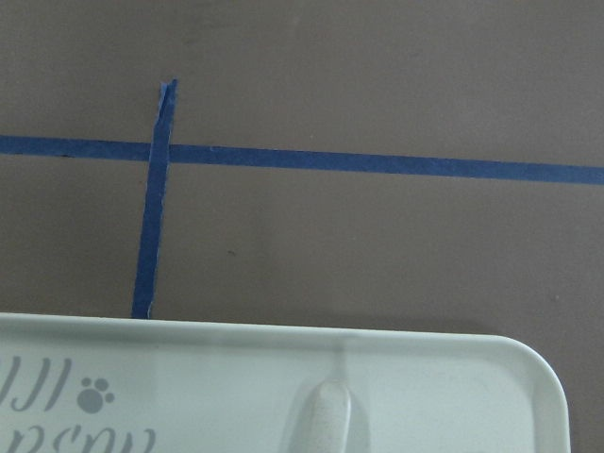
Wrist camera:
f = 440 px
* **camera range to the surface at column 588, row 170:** 23.5 centimetres.
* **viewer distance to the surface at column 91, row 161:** 22.4 centimetres.
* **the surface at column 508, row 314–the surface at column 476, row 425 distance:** 5.5 centimetres.
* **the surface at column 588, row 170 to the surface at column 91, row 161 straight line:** 26.1 centimetres.
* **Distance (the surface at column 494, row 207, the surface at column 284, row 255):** 11.2 centimetres.
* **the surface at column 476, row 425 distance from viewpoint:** 20.4 centimetres.
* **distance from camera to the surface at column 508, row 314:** 21.8 centimetres.
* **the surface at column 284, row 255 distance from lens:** 21.9 centimetres.
